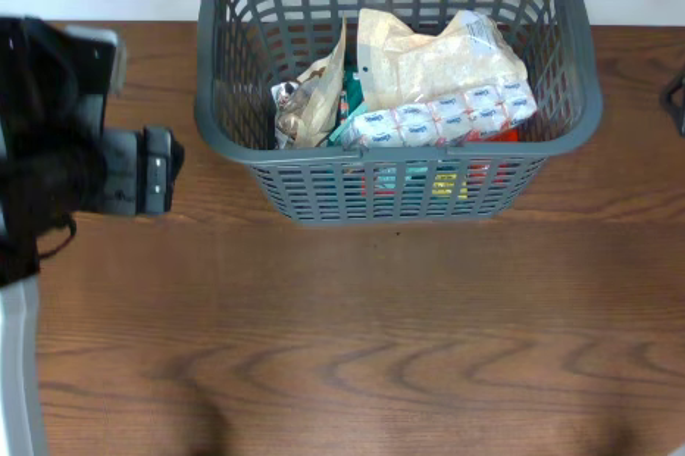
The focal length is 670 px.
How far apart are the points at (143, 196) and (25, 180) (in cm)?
15.7
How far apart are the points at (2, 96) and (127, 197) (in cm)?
13.4
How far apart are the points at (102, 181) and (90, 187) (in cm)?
2.0
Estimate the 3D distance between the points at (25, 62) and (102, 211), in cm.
14.0
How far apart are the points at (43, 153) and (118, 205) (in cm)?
9.1
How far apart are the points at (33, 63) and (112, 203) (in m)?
0.130
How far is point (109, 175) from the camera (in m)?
0.497
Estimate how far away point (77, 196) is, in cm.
45.0
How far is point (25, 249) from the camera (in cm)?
36.5
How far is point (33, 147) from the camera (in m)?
0.414
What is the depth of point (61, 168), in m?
0.426
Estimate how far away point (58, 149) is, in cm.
43.5
